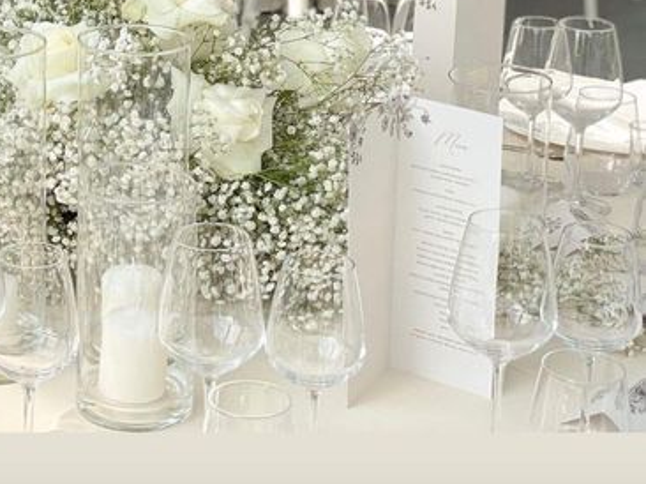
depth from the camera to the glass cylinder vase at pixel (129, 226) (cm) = 224
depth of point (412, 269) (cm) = 244
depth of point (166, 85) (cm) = 226
